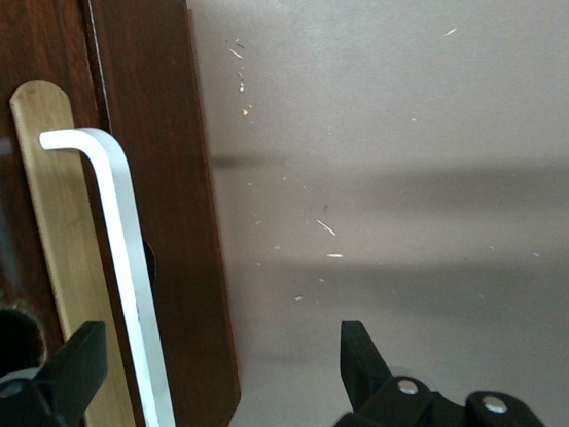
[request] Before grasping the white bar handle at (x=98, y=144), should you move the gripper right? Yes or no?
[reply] no
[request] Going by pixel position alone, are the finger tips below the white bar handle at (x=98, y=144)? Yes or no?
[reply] yes
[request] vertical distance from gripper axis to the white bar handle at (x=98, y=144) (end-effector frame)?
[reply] up by 3.1 inches
